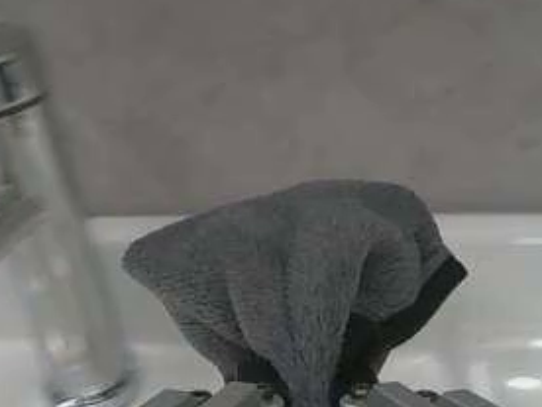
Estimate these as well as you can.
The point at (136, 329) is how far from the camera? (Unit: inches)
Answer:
Its depth is about 15.8 inches.
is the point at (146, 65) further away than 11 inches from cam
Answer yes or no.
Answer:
Yes
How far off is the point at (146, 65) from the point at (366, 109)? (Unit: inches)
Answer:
I'd say 4.3 inches.
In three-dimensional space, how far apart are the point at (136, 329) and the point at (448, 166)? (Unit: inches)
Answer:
It comes to 7.1 inches.
